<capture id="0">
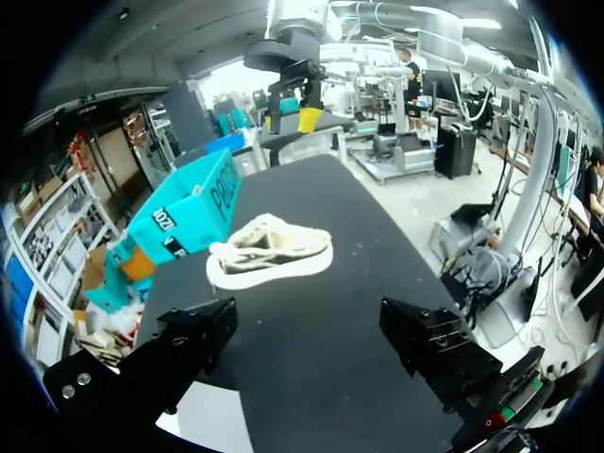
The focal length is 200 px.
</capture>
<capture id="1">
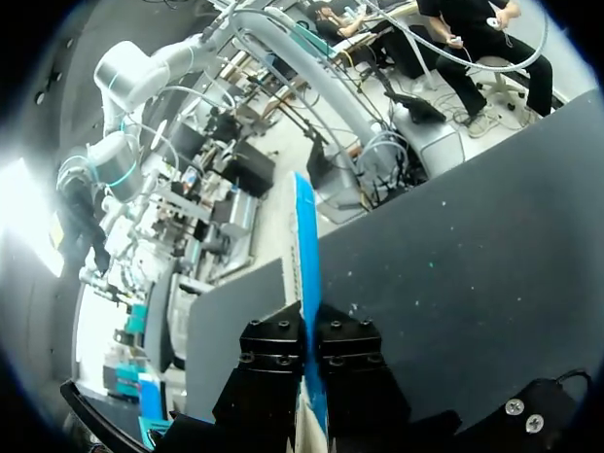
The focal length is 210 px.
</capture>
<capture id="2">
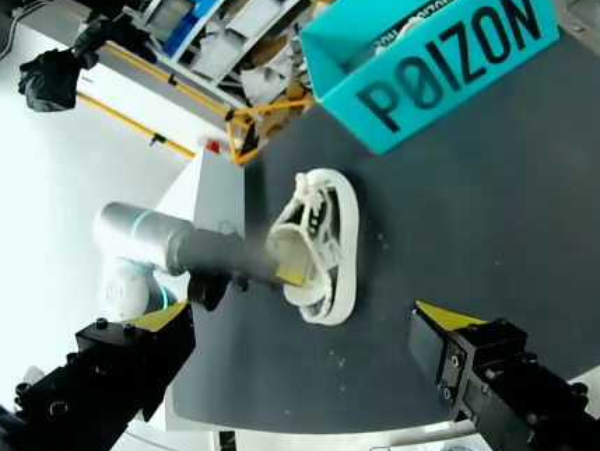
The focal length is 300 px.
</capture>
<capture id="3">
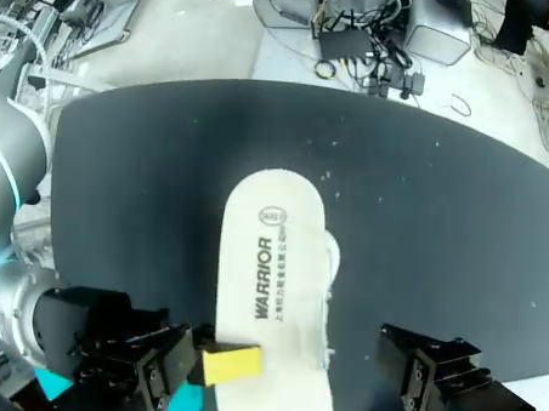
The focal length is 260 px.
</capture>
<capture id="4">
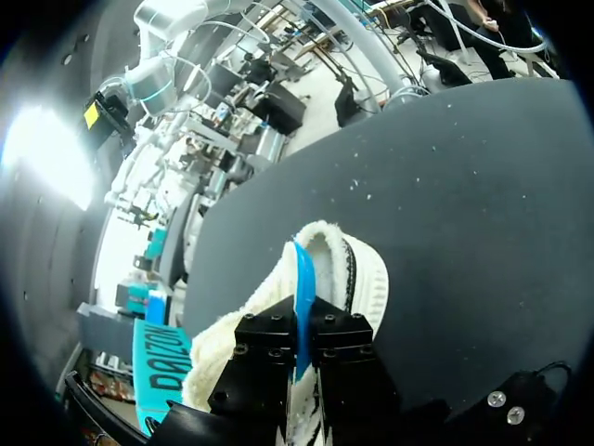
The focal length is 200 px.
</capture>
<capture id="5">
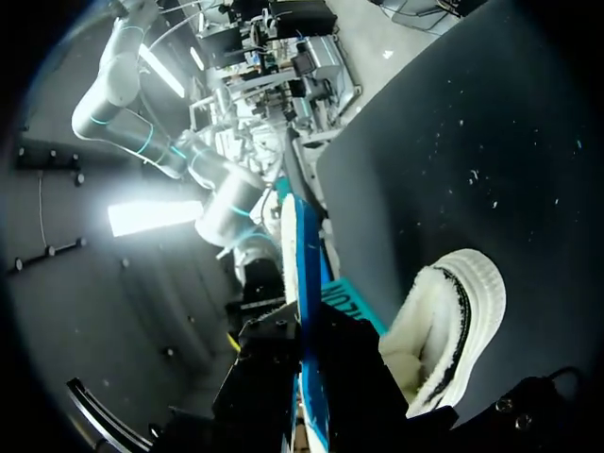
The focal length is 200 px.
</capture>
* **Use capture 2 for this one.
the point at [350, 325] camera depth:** 16 inches.
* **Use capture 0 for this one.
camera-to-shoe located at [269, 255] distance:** 12 inches.
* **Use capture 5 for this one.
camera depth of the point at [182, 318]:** 104 inches.
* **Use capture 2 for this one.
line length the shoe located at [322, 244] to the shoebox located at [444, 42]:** 13 inches.
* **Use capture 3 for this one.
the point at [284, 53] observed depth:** 36 inches.
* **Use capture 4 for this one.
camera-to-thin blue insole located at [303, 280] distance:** 4 inches.
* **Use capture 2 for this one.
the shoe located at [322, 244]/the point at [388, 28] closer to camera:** The shoe located at [322, 244].
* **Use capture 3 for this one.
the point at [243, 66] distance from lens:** 40 inches.
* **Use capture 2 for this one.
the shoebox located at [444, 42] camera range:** 12 inches.
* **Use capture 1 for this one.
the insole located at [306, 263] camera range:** 4 inches.
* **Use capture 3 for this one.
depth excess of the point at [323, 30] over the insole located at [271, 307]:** 27 inches.
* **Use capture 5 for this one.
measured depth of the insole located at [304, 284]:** 4 inches.
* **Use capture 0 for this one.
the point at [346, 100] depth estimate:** 155 inches.
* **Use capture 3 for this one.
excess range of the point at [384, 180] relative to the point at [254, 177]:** 4 inches.
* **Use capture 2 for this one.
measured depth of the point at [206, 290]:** 16 inches.
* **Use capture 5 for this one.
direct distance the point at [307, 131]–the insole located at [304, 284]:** 137 inches.
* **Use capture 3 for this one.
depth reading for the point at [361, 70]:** 34 inches.
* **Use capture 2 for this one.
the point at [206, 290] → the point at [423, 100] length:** 16 inches.
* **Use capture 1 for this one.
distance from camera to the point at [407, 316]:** 6 inches.
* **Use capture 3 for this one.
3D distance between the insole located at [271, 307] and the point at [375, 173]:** 8 inches.
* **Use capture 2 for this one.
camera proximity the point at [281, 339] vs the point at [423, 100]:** The point at [423, 100].
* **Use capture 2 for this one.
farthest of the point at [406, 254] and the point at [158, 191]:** The point at [158, 191].
